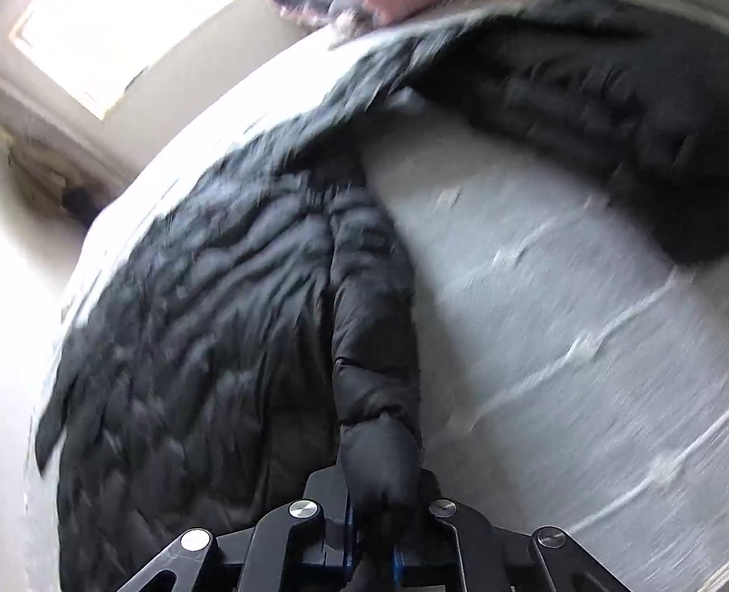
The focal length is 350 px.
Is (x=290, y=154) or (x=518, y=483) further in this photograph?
(x=290, y=154)

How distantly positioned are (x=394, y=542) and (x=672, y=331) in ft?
0.506

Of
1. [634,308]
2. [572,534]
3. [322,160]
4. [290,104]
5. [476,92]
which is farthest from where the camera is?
[290,104]

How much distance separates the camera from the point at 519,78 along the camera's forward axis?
18.9 centimetres

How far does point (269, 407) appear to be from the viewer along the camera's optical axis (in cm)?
16.6

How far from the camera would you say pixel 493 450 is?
5.08 inches

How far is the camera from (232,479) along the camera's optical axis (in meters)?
0.156

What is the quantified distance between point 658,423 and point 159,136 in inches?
107.99

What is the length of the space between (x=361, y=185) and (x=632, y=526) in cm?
28.0

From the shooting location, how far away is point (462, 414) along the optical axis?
0.144 meters

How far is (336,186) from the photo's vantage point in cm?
28.0

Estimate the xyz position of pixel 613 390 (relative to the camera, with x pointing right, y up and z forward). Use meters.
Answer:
(0.107, -0.036, 0.120)

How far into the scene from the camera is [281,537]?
0.061 m

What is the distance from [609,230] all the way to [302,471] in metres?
0.205

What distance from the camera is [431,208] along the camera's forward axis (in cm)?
22.9

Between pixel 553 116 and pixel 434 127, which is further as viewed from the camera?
pixel 434 127

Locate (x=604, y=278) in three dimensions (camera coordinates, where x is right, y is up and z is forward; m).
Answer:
(0.121, 0.013, 0.150)

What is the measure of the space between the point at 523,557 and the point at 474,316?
0.411ft

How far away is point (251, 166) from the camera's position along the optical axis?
1.251 ft

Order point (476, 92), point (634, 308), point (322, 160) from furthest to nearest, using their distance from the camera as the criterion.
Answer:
point (322, 160) → point (476, 92) → point (634, 308)

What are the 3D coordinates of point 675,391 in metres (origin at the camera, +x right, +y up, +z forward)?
(0.135, -0.035, 0.105)

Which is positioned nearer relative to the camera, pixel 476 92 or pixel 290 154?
pixel 476 92

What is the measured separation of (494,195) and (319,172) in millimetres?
161
